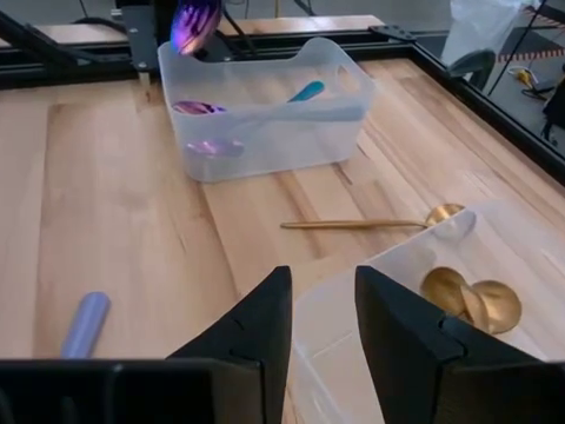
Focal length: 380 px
Depth estimate for the surface at (446, 147), please. Give it in cm.
Roughly 45.2cm.
Please report the distance between the lens and the surface at (301, 210). Give it in cm.
Roughly 35.9cm.
Find the distance between the surface at (220, 402) and the camera. Give it in cm.
Roughly 3.6cm.
Where along the depth axis is the surface at (33, 92), counting from the camera in cm?
Roughly 45.5cm.
Need depth of the surface at (518, 336) from the camera. Give it in cm.
Roughly 28.5cm.
How far does the camera sit from the surface at (330, 398) in cm?
Roughly 24.0cm.
In the actual world, the surface at (306, 371) is how far from the surface at (330, 398) in cm?
Roughly 2.3cm.
